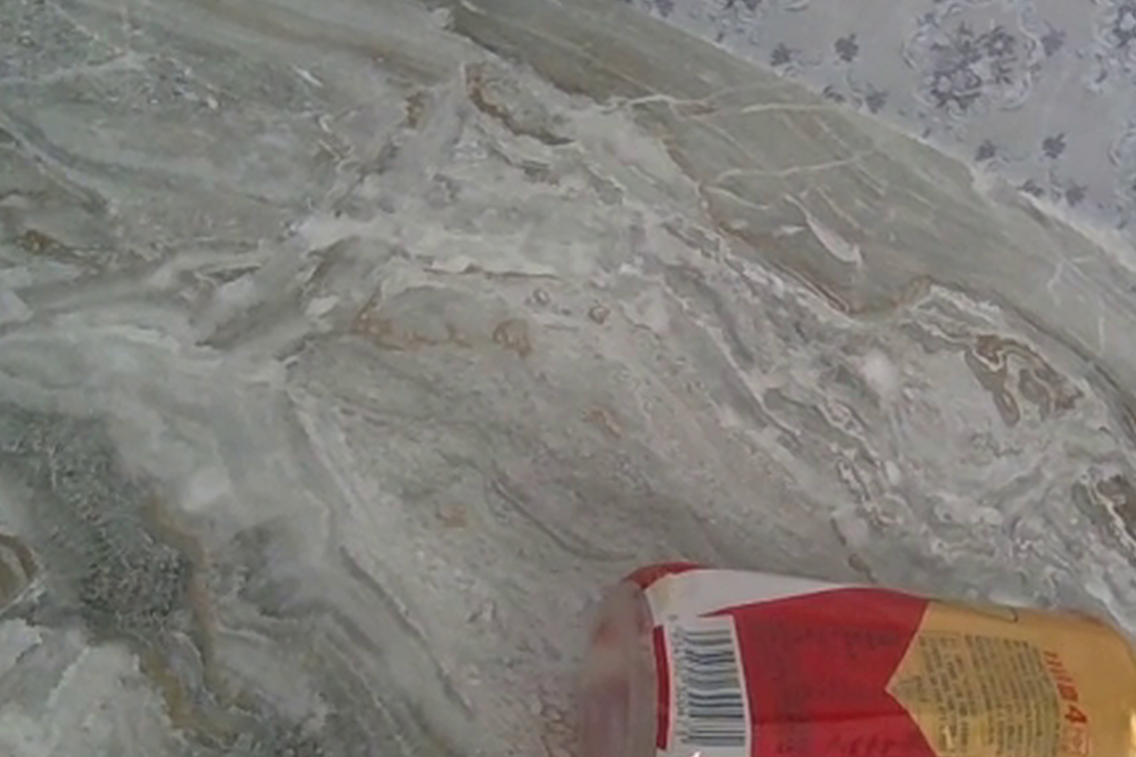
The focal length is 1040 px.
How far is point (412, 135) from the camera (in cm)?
38.7
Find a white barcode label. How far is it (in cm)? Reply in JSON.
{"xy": [712, 710], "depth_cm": 22.0}
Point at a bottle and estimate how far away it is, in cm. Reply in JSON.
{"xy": [770, 718], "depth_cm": 22.4}
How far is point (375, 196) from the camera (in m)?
0.363
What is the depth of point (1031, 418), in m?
0.414
